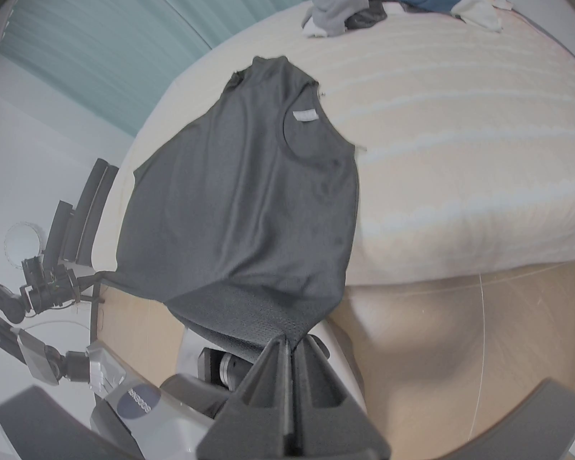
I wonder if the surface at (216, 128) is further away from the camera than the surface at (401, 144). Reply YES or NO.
YES.
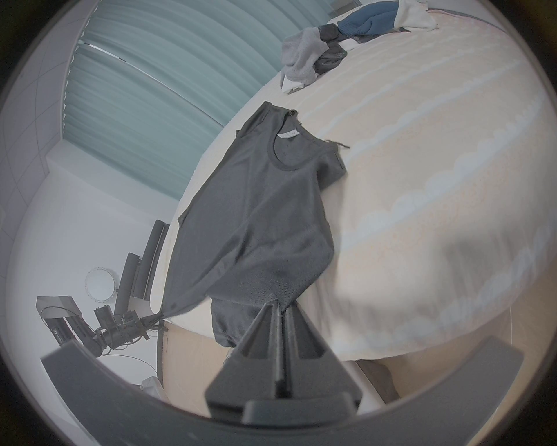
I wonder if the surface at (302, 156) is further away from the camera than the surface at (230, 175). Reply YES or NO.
NO.
